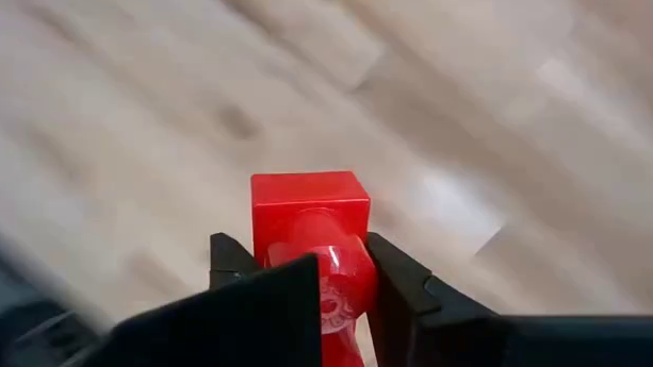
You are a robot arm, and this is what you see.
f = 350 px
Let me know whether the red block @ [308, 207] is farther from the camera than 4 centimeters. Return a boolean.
True

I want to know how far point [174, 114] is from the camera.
27.4 centimeters

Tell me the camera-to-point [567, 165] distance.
22.8 centimeters

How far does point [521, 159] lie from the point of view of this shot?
23.3 centimeters

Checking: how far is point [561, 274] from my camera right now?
24.4 centimeters

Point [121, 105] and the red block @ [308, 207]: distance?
25.6 centimeters

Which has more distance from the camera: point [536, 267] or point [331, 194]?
Point [536, 267]

